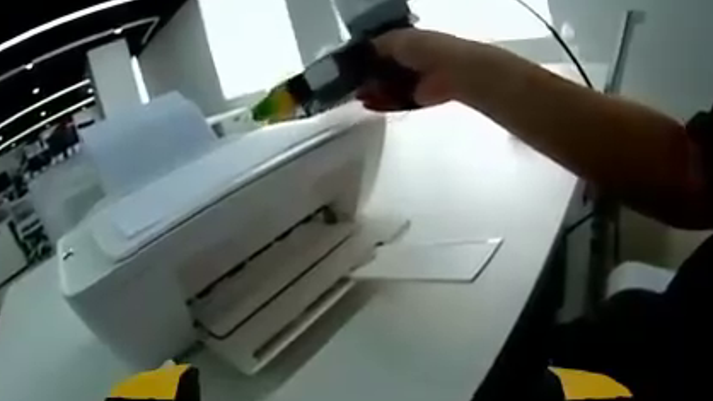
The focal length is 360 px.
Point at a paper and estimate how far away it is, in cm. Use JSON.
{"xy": [403, 260], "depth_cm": 40.2}
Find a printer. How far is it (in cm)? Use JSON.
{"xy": [224, 255], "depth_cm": 32.3}
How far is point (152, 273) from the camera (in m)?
0.255
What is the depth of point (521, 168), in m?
0.545
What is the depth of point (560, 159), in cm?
29.7
